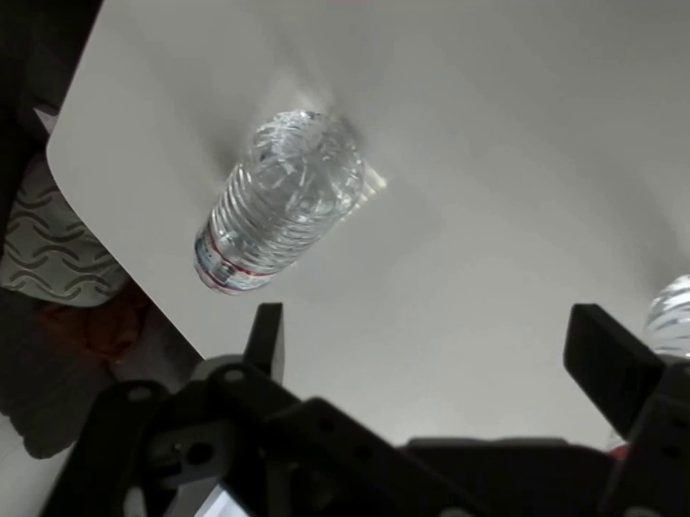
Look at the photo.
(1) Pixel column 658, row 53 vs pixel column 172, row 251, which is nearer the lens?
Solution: pixel column 658, row 53
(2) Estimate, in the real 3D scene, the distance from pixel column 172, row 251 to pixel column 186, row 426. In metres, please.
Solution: 0.46
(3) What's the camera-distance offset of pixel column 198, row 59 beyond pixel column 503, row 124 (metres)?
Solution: 0.08
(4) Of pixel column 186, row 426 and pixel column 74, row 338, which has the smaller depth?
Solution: pixel column 186, row 426
